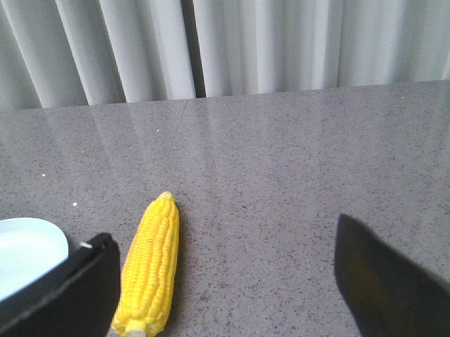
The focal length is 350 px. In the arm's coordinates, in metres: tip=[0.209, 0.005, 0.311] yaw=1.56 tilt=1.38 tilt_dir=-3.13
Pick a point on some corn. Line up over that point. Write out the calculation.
Corn: pixel (141, 315)
Spot straight below the gripper: below the image
Gap right in the image: about -0.090 m
Gap up in the image: about 0.091 m
Image right, in the arm's axes = (cos(yaw), sin(yaw)) = (cos(1.56), sin(1.56)) = (0.011, 1.000)
Image up, in the arm's axes = (-sin(yaw), cos(yaw)) = (-1.000, 0.011)
Move = gap right * image right + gap up * image up = -0.090 * (0.011, 1.000) + 0.091 * (-1.000, 0.011) = (-0.092, -0.089) m
Target = tip + move = (0.209, 0.005) + (-0.092, -0.089) = (0.117, -0.084) m
Length of the move = sqrt((-0.092)^2 + (-0.089)^2) = 0.128 m
Lined up to begin with (within 0.02 m)? 0.128 >= 0.02, so no
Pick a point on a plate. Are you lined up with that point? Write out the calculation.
Plate: pixel (33, 243)
Spot straight below the gripper: below the image
Gap right in the image: about -0.255 m
Gap up in the image: about 0.217 m
Image right, in the arm's axes = (cos(yaw), sin(yaw)) = (cos(1.56), sin(1.56)) = (0.011, 1.000)
Image up, in the arm's axes = (-sin(yaw), cos(yaw)) = (-1.000, 0.011)
Move = gap right * image right + gap up * image up = -0.255 * (0.011, 1.000) + 0.217 * (-1.000, 0.011) = (-0.220, -0.253) m
Target = tip + move = (0.209, 0.005) + (-0.220, -0.253) = (-0.011, -0.248) m
Length of the move = sqrt((-0.220)^2 + (-0.253)^2) = 0.335 m
Lined up (within 0.02 m)? 0.335 >= 0.02, so no
